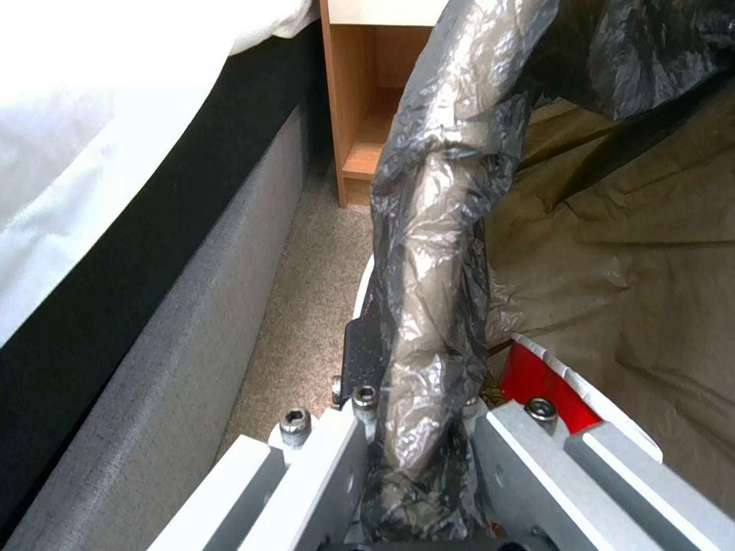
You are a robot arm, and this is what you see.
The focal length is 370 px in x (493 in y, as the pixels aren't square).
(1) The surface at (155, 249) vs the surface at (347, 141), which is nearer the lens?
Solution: The surface at (155, 249)
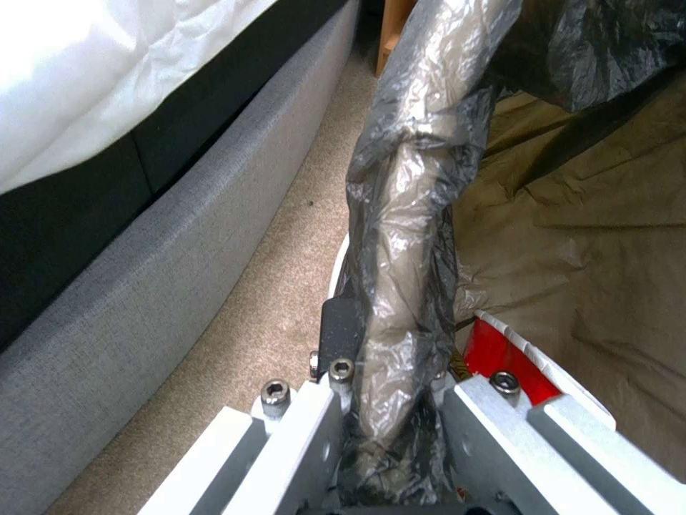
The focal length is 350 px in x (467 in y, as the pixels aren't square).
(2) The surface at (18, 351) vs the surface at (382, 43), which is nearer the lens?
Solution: The surface at (18, 351)
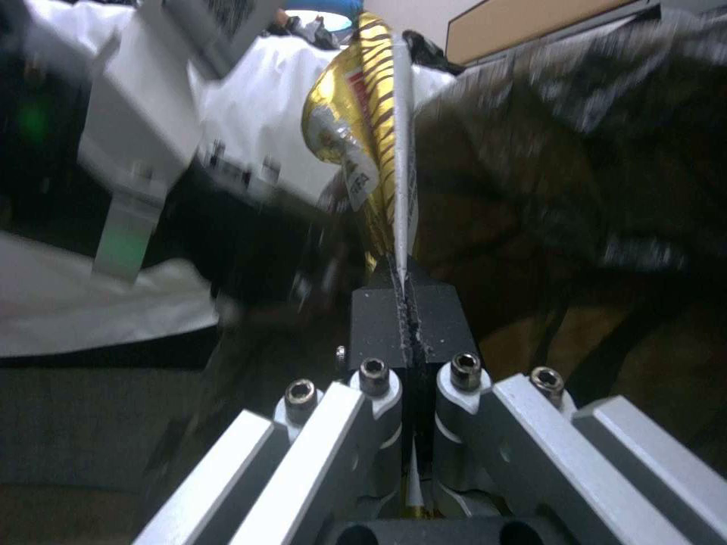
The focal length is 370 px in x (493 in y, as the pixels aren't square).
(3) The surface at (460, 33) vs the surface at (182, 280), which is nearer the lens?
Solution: The surface at (182, 280)
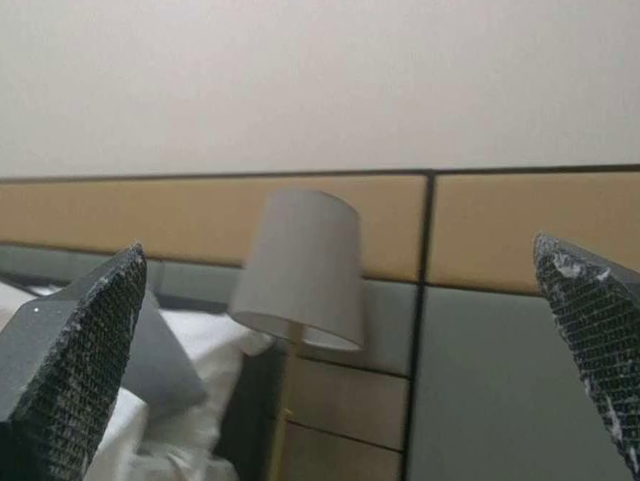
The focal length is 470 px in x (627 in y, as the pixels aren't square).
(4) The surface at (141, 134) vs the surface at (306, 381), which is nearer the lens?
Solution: The surface at (306, 381)
